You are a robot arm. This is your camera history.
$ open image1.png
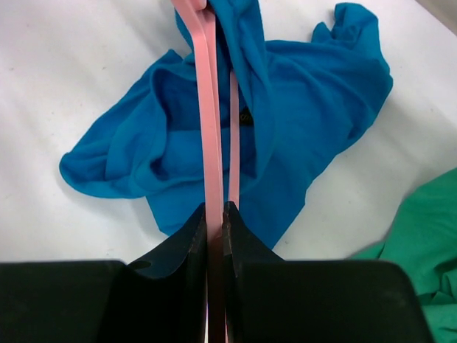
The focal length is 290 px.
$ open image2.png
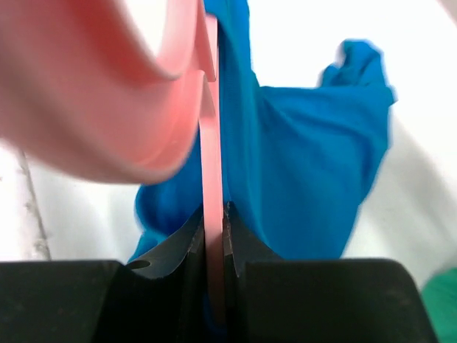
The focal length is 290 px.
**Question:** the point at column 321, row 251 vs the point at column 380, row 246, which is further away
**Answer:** The point at column 380, row 246.

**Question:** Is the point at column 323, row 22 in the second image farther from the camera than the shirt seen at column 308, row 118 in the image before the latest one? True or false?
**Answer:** True.

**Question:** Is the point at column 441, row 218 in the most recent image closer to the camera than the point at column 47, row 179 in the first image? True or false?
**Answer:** False.

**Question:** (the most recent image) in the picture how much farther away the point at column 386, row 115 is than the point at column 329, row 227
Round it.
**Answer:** Roughly 5 cm.

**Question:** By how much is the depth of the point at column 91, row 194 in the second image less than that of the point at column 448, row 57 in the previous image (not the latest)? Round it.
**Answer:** 14 cm.

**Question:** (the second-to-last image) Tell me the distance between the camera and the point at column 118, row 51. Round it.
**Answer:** Roughly 34 cm.

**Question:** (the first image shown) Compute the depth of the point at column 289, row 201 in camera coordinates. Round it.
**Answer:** Roughly 29 cm.

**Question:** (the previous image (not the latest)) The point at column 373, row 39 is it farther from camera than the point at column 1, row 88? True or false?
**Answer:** True.

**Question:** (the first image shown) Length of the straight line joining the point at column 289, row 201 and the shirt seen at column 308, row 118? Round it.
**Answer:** Roughly 9 cm.

